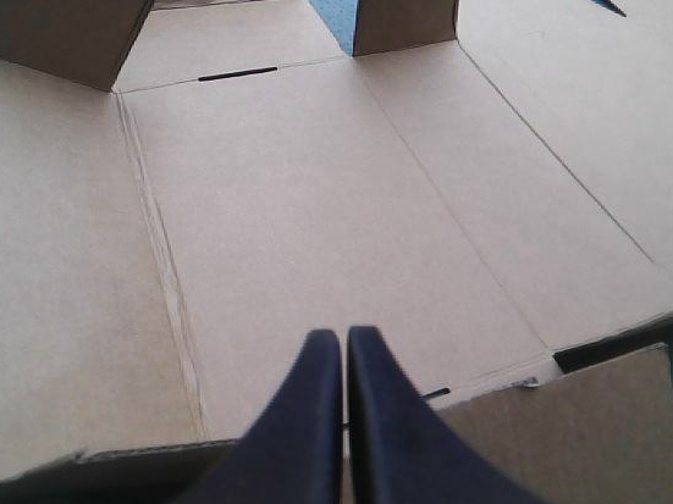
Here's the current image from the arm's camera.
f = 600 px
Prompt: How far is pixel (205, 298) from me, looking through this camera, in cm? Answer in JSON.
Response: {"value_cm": 32.5}

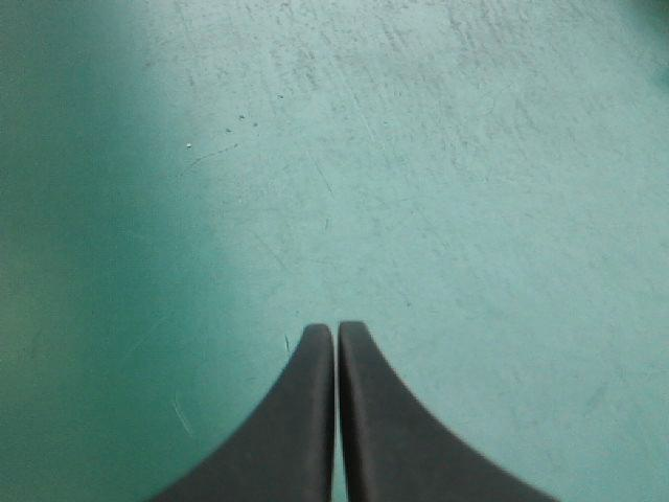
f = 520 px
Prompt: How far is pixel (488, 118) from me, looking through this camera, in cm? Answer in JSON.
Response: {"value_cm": 33.0}

